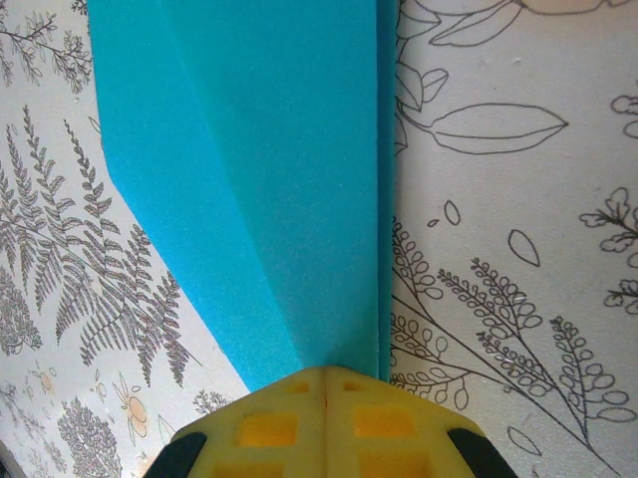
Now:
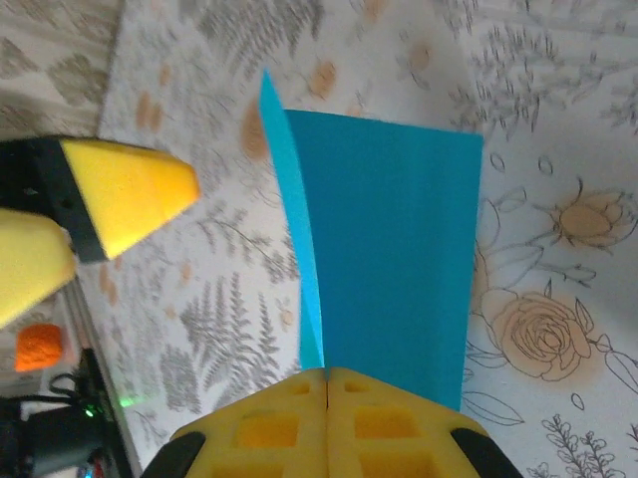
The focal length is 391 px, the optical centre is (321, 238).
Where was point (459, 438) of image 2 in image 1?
on the gripper
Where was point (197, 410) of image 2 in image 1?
[39, 342]
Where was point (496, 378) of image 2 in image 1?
[499, 59]
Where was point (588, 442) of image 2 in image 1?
out of view
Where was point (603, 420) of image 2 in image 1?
out of view
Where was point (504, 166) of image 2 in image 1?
out of view
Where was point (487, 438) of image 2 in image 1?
on the gripper
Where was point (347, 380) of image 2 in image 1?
on the gripper
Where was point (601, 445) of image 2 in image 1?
out of view
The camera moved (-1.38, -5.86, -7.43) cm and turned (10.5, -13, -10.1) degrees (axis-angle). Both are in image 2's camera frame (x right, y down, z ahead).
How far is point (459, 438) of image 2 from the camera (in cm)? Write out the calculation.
In image 1: it moves with the camera, so can't triangulate
Depth ~ 6.0 cm
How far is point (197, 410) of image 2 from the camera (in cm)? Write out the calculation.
In image 1: (39, 342)
Lens distortion: small
With the camera's turn undone = (39, 342) rotated by (-10.5, 13, 10.1) degrees = (128, 363)
Disparity in x = 128 - 197 = -69 px
Pixels from centre = 128 - 321 = -193 px
Depth = (focal length * move right - pixels from centre * move ahead) / disparity = (391 * (-1.38) - (-193) * (-7.43)) / (-69) = (-539.58 - 1433.99) / (-69) = -1973.57 / (-69) = 28.6 cm
